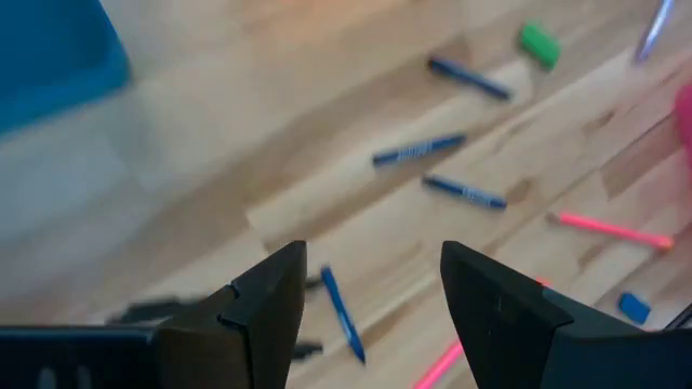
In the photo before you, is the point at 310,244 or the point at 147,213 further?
the point at 310,244

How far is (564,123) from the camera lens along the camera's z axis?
33.9cm

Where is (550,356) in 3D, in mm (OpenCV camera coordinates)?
(35, 27, 60)

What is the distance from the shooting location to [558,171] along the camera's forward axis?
1.119ft

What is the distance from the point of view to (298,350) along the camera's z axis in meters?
0.271

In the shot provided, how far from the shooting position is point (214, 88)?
237 millimetres

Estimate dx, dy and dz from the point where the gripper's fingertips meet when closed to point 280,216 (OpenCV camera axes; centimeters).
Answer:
(-6.0, -0.5, 14.9)

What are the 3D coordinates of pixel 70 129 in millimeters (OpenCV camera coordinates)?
(-171, -42, 213)

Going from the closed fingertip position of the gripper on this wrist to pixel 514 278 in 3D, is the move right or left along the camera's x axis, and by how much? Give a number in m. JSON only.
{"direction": "right", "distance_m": 0.028}

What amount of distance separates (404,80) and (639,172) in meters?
0.297

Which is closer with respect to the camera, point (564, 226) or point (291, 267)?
point (291, 267)

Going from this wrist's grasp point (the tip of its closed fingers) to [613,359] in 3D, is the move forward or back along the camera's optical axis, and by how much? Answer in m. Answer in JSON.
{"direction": "back", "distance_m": 0.062}

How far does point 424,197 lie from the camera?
0.971 ft

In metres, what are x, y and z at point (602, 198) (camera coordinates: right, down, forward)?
(0.267, 0.000, 0.364)

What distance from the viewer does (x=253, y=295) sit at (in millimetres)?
70

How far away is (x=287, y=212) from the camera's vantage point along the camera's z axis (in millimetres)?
260

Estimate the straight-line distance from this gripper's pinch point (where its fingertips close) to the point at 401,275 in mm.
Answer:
195

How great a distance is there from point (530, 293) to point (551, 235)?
32.0cm

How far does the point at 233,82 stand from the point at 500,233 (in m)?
0.262

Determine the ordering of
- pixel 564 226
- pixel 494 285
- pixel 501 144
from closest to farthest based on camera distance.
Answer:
pixel 494 285
pixel 501 144
pixel 564 226

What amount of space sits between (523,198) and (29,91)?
38.1 centimetres

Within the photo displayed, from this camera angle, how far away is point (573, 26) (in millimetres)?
332

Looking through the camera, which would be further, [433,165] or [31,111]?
[433,165]

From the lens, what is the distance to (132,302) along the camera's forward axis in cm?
23.2

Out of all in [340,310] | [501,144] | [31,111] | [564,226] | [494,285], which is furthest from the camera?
[564,226]

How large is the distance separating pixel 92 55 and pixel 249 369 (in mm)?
241

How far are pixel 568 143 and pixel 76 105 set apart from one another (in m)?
0.405
